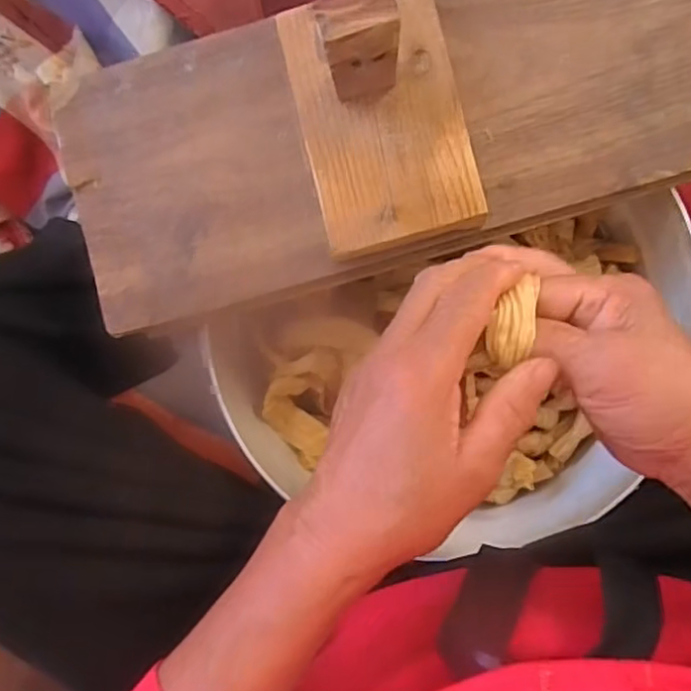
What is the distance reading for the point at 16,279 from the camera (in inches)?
17.33

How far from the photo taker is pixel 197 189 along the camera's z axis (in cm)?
38.6

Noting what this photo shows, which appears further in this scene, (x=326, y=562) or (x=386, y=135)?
(x=386, y=135)

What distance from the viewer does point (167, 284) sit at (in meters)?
0.390

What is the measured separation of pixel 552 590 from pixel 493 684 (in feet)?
0.262

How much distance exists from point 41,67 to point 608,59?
1.596 ft

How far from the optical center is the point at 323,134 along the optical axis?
14.23 inches

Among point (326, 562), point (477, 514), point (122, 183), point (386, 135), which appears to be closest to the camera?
point (326, 562)

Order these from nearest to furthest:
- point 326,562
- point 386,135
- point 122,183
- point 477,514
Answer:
point 326,562 < point 386,135 < point 122,183 < point 477,514

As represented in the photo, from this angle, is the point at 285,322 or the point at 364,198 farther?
the point at 285,322

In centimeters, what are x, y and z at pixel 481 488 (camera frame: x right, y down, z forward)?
(5.4, 5.6, 25.7)

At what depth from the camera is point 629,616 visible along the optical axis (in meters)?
0.282

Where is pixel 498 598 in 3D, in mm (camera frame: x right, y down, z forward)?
(74, 122, 315)

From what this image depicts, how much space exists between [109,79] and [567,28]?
27.2 cm

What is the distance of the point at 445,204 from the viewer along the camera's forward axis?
35.6cm

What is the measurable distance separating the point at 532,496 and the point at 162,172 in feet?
1.090

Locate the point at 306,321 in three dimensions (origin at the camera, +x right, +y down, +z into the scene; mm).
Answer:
(-29, -18, 491)

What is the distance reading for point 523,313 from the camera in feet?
0.926

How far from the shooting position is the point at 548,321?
285mm

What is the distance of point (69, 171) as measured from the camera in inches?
15.59

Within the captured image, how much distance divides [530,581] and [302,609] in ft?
0.446

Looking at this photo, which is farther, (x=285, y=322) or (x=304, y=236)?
(x=285, y=322)

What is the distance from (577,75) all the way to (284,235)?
0.194 metres
